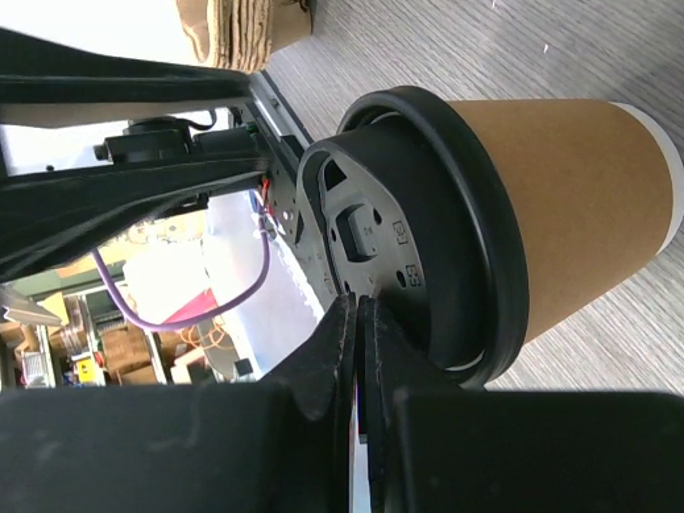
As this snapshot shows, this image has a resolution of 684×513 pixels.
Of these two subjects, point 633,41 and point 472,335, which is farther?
point 633,41

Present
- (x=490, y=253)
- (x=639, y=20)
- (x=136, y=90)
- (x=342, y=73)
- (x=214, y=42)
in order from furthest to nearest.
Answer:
1. (x=342, y=73)
2. (x=214, y=42)
3. (x=639, y=20)
4. (x=136, y=90)
5. (x=490, y=253)

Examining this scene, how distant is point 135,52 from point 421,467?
795 millimetres

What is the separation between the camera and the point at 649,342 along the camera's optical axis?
18.4cm

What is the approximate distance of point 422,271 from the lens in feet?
0.366

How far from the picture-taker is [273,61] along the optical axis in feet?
1.491

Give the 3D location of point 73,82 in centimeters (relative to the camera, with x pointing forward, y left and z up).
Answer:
(12.4, 6.3, 4.1)

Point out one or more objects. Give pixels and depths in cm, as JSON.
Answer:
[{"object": "lid", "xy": [398, 227], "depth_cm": 11.6}]

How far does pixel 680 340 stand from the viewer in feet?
0.566

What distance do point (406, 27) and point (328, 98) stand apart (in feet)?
0.377

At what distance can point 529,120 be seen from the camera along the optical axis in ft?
0.435

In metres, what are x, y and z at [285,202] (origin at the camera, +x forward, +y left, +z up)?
(0.493, 0.053, 0.051)

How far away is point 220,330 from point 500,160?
1355 millimetres

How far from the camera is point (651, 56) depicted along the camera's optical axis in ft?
0.513

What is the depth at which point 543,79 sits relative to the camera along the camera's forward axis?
0.197 metres

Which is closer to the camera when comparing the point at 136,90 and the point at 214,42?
the point at 136,90

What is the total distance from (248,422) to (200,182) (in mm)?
111

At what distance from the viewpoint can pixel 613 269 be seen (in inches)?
5.47
